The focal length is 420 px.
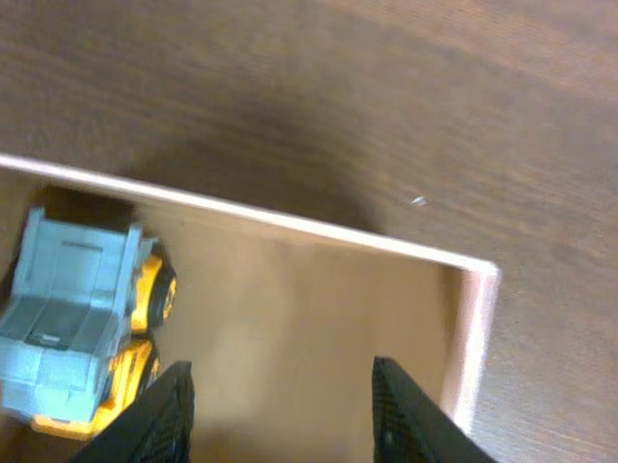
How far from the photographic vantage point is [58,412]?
15.3 centimetres

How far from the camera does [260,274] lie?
236 millimetres

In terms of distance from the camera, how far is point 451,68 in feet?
0.848

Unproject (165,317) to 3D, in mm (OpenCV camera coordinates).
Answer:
(-77, 46, 217)

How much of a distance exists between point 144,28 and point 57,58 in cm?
5.3

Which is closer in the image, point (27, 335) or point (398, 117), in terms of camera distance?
point (27, 335)

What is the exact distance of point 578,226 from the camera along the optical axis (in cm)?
26.5

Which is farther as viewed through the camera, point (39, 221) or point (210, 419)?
point (210, 419)

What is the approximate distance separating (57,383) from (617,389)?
11.87 inches

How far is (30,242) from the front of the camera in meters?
0.155

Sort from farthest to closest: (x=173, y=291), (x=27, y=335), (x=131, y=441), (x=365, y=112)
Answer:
(x=365, y=112) → (x=173, y=291) → (x=27, y=335) → (x=131, y=441)

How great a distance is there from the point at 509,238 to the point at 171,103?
0.214 m

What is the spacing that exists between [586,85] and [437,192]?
11.6 cm

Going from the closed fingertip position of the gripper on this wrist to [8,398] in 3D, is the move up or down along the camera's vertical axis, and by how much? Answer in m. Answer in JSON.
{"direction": "down", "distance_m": 0.031}

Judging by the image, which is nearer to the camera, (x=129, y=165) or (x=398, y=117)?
(x=129, y=165)

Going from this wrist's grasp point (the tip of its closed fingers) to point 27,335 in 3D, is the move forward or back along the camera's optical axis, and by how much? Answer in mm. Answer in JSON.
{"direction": "forward", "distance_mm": 55}

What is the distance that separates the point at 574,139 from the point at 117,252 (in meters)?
0.268

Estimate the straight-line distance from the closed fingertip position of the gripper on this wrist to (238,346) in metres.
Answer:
0.145

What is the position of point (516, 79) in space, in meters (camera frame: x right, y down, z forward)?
(0.125, -0.093, 0.264)

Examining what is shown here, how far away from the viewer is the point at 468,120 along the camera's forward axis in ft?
0.848

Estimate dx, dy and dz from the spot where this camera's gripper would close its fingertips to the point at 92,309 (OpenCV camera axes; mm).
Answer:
(-79, -3, 67)

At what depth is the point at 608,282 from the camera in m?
0.266

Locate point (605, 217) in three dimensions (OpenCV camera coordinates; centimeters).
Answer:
(17.8, -0.8, 26.7)

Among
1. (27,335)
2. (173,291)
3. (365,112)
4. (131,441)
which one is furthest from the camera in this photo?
(365,112)

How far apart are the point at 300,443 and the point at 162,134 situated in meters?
0.193

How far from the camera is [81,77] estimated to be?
0.229 meters

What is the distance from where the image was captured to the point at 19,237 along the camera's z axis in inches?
6.07
